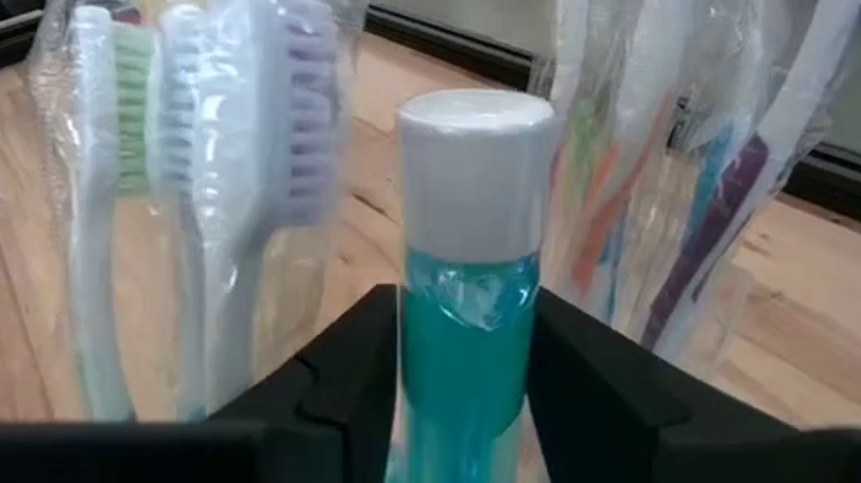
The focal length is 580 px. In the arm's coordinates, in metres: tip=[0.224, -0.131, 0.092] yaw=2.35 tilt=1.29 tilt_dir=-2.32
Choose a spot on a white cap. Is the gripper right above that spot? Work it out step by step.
White cap: at (477, 131)
Where the gripper would land: (459, 307)
Gap right in the image ≈ 0.005 m
Gap up in the image ≈ -0.011 m (measured in the arm's xy plane; from this camera angle, the point appears above the landing spot)
Image right, in the arm's axes = (cos(yaw), sin(yaw)) = (cos(2.35), sin(2.35)) = (-0.703, 0.711)
Image up, in the arm's axes = (-sin(yaw), cos(yaw)) = (-0.711, -0.703)
Move = gap right × image right + gap up × image up = 0.005 × (-0.703, 0.711) + (-0.011) × (-0.711, -0.703) = (0.004, 0.011) m
New position = tip + move = (0.224, -0.131) + (0.004, 0.011) = (0.228, -0.120) m
Length of the move = √(0.004² + 0.011²) = 0.012 m
Lined up (within 0.02 m)? 0.012 < 0.02, so yes
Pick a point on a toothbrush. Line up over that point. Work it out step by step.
Toothbrush: at (754, 171)
Where the gripper would land: (459, 307)
Gap right in the image ≈ 0.058 m
Gap up in the image ≈ 0.015 m
Image right, in the arm's axes = (cos(yaw), sin(yaw)) = (cos(2.35), sin(2.35)) = (-0.703, 0.711)
Image up, in the arm's axes = (-sin(yaw), cos(yaw)) = (-0.711, -0.703)
Move = gap right × image right + gap up × image up = 0.058 × (-0.703, 0.711) + 0.015 × (-0.711, -0.703) = (-0.051, 0.031) m
New position = tip + move = (0.224, -0.131) + (-0.051, 0.031) = (0.173, -0.100) m
Length of the move = √((-0.051)² + 0.031²) = 0.060 m
Lined up before the move (within 0.02 m)? 0.060 ≥ 0.02, so no
